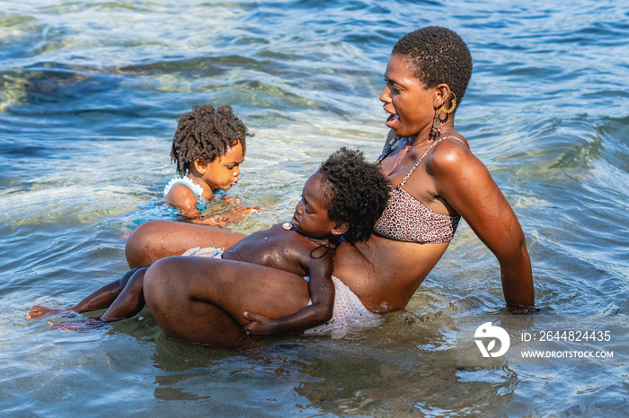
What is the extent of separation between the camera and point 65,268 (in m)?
4.50

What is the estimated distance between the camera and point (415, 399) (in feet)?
9.21

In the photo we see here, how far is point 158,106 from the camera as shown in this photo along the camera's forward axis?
32.4ft

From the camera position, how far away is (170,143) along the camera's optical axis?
8328mm

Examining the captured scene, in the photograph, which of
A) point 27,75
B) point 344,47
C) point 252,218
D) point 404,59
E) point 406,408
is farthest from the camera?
point 344,47

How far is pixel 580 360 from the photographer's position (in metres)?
3.18

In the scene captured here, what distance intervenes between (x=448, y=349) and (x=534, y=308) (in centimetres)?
70

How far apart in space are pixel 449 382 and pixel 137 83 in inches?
359

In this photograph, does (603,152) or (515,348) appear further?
(603,152)

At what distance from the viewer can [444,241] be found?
3.38 meters

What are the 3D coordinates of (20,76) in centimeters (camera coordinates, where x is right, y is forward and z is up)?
(-493, 1029, 222)

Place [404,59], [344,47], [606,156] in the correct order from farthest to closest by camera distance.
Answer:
1. [344,47]
2. [606,156]
3. [404,59]

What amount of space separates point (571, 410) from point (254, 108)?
301 inches

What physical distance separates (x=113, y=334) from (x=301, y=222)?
1220mm

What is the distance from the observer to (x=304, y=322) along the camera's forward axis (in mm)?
3137

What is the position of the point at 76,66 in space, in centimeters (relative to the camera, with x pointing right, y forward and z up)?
(-426, 1101, 255)

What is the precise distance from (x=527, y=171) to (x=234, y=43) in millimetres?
8265

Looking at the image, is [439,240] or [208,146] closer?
[439,240]

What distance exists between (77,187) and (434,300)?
4.13 metres

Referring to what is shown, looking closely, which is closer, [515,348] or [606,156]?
[515,348]

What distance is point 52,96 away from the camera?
9.96 m

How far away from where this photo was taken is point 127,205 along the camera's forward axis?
596 cm

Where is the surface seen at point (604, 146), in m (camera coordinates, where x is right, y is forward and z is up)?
(3.57, 7.56, 0.77)
